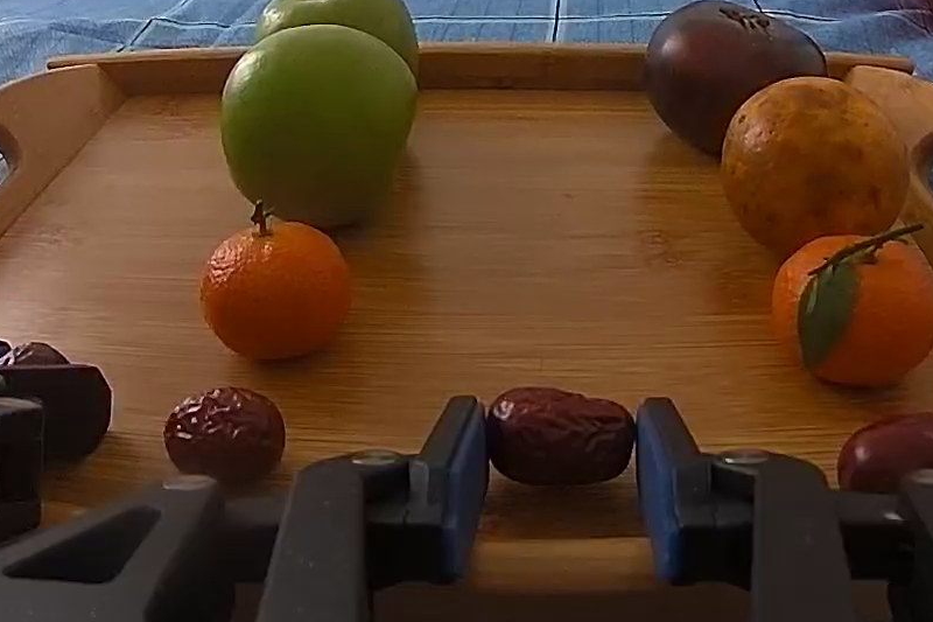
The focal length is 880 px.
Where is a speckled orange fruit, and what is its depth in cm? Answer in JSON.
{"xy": [814, 166], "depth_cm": 22.0}
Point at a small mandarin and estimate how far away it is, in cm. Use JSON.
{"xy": [275, 288], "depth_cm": 19.3}
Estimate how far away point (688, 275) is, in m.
0.240
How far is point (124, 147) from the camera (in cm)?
30.5
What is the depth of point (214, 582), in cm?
7.6
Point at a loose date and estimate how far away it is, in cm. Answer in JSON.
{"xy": [225, 434], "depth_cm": 16.1}
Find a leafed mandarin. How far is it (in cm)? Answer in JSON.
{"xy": [858, 308], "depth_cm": 18.4}
